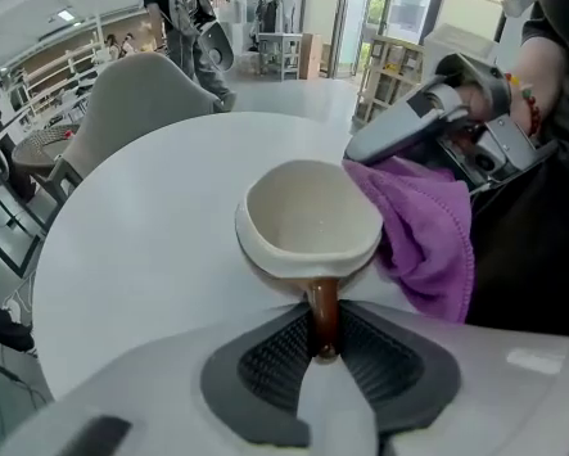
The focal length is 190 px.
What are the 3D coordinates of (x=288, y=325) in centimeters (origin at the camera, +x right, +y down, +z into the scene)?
(0.1, 4.7, 9.0)

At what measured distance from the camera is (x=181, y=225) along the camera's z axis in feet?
0.671

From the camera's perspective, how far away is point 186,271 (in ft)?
0.588

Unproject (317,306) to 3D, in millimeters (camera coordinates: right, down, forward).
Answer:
(17, 43, 101)

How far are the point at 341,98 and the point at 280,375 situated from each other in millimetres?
2980

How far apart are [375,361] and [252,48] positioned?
424.2 centimetres

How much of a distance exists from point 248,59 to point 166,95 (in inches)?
133.85

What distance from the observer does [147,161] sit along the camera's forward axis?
0.840ft

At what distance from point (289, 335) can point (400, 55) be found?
2120 mm

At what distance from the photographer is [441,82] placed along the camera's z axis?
0.302 ft

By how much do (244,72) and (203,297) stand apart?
12.801 ft

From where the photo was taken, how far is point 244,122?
0.315 metres

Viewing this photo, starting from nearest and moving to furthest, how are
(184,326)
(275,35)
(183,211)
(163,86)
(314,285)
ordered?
(314,285)
(184,326)
(183,211)
(163,86)
(275,35)

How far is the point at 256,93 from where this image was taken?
2.302 metres

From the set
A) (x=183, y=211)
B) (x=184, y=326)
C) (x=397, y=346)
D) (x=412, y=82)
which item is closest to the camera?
(x=397, y=346)

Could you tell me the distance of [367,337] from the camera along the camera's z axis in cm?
7.7

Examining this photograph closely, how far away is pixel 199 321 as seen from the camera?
15.6cm

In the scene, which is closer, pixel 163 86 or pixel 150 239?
pixel 150 239

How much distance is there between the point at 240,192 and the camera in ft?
0.762

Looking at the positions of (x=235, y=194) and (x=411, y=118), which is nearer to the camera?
(x=411, y=118)

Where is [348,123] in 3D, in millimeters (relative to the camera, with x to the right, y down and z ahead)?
(686, -1157, 1886)

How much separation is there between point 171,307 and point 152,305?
0.065ft

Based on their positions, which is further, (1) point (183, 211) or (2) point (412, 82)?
(2) point (412, 82)
